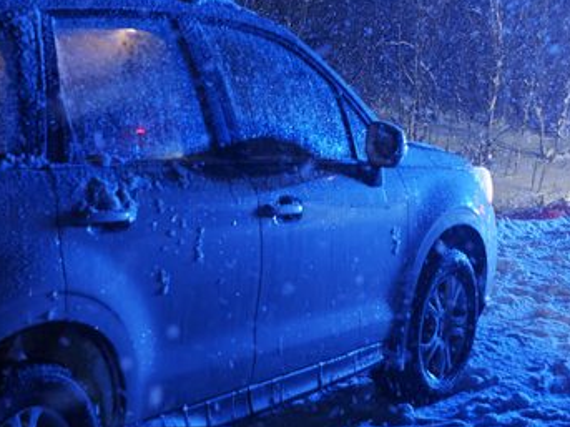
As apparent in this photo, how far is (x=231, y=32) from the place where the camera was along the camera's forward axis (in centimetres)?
483

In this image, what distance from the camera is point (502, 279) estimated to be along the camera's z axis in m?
8.93

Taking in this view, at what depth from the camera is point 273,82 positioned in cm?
500

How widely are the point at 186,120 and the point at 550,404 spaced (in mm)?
2497

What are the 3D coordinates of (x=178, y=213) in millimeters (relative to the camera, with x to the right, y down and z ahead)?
(-330, 0, 4104)

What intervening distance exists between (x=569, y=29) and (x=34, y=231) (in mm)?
39106

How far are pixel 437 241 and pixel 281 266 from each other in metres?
1.37

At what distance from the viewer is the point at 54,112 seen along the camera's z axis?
3.86 m

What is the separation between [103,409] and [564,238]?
7.23 metres

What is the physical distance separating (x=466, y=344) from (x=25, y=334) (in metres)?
3.05

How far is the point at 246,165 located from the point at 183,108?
11.7 inches

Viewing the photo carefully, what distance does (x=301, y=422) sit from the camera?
18.4ft

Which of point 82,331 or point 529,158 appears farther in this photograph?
point 529,158

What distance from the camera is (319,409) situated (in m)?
5.84

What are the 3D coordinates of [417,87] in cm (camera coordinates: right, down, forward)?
(400, -379, 3790)

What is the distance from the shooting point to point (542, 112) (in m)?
39.0

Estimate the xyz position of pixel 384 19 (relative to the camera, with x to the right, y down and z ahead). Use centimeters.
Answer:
(300, -581, 3789)

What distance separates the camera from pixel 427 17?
123 feet

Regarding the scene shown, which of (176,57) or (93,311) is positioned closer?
(93,311)

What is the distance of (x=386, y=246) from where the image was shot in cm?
529

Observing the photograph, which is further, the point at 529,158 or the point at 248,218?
the point at 529,158

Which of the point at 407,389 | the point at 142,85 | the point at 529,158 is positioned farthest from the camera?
the point at 529,158

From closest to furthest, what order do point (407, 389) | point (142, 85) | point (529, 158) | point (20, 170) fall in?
point (20, 170), point (142, 85), point (407, 389), point (529, 158)
